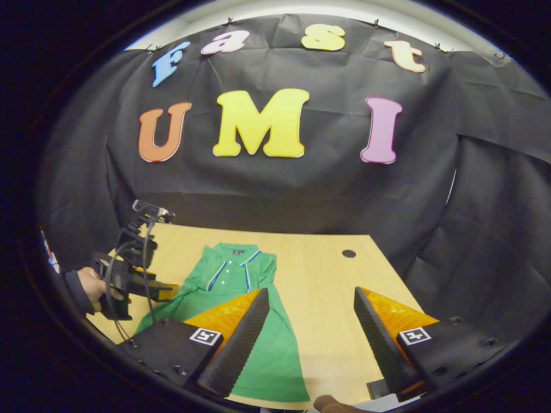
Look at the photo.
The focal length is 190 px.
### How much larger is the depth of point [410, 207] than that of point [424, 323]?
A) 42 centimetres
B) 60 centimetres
B

